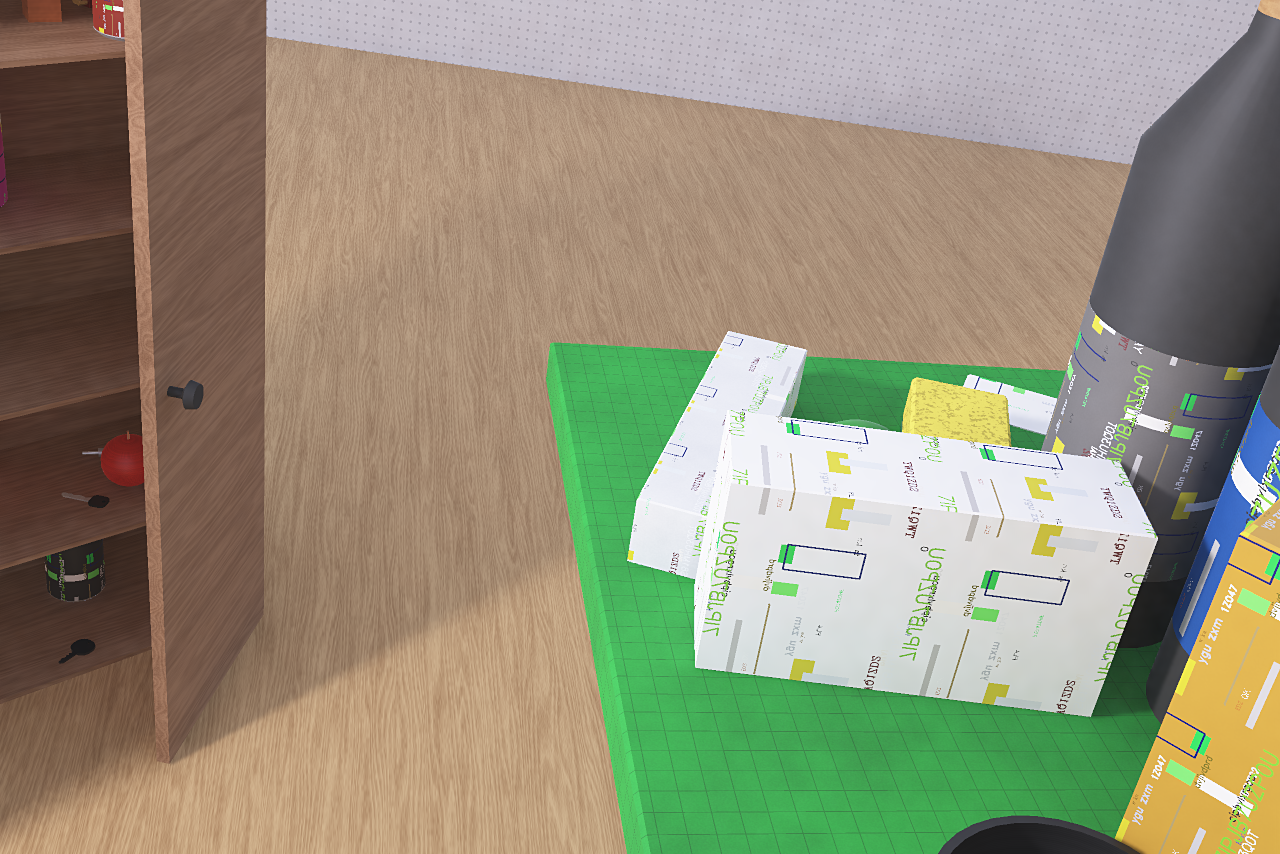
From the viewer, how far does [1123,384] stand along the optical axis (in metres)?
0.65

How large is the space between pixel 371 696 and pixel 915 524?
3.854 feet

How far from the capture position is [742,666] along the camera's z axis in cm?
64.3

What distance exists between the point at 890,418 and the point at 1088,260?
8.148 ft

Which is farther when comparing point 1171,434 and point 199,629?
point 199,629

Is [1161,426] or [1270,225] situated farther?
[1161,426]

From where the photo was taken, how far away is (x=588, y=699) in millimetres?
1710

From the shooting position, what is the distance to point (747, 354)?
839 millimetres

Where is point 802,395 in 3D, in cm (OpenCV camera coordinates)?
(9.9, -1.9, 88.5)

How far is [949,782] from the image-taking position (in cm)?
60.3

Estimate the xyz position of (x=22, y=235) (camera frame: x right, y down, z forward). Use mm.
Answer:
(-586, -182, 1372)

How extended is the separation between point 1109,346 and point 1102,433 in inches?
1.61

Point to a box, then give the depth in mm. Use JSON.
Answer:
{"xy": [917, 564], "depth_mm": 613}

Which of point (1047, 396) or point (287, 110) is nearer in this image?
point (1047, 396)

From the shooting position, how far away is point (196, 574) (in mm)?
1501

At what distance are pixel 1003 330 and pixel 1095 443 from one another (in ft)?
7.21

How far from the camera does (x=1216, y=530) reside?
0.62m

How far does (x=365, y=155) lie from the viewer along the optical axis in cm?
315.0
